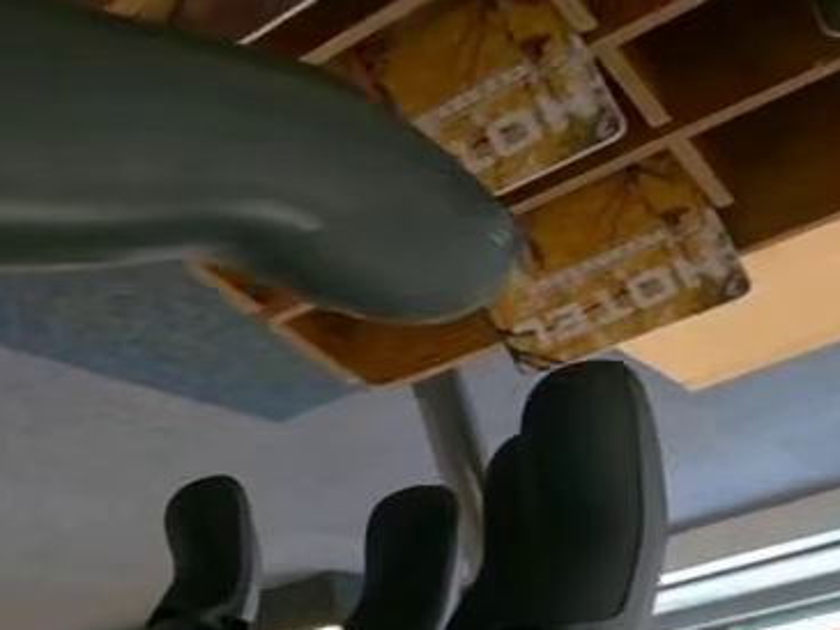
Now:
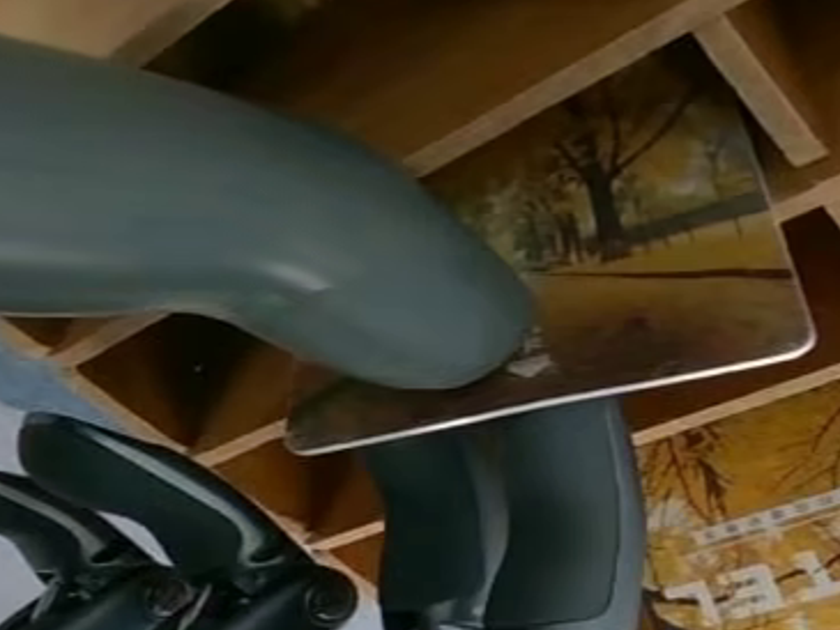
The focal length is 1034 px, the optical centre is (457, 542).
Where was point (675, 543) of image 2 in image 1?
hidden
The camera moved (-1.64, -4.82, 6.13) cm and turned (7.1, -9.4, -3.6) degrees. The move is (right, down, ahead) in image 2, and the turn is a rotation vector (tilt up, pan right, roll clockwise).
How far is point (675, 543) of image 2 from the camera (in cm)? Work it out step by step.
Same point in image 1: hidden, so can't triangulate
Depth by eye ≈ 16.4 cm
